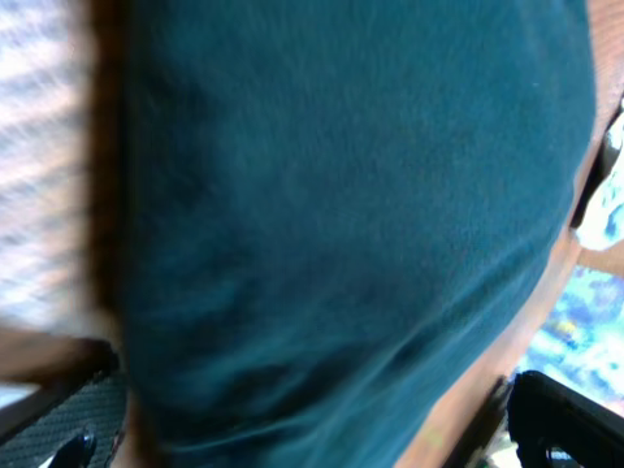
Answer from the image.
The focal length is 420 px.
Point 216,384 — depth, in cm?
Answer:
8.7 centimetres
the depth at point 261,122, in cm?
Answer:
6.9 centimetres
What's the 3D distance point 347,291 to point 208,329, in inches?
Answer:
1.2 inches
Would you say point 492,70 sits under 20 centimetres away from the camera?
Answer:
Yes
